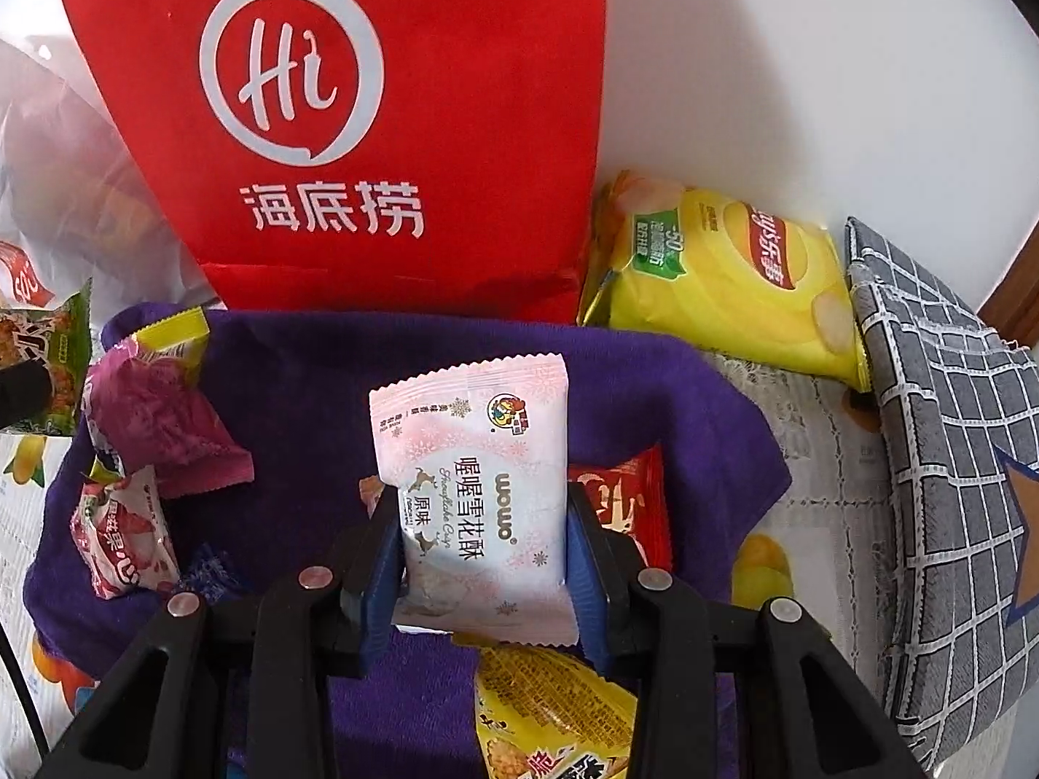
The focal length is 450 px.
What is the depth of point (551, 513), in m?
0.10
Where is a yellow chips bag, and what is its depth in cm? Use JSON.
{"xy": [728, 277], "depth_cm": 20.3}
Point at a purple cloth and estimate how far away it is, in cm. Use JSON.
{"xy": [287, 382], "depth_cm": 22.8}
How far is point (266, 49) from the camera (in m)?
0.11
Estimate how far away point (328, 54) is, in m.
0.12
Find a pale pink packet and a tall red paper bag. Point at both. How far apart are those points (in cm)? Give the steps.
Pale pink packet: pixel (469, 441), depth ≈ 10.7 cm
Tall red paper bag: pixel (352, 86), depth ≈ 12.6 cm
Difference across the image ≈ 12.3 cm
Depth difference = 12.6 − 10.7 = 1.9 cm
Straight-line distance = √(difference across the image² + depth difference²) = √(12.3² + 1.9²) = 12.4 cm
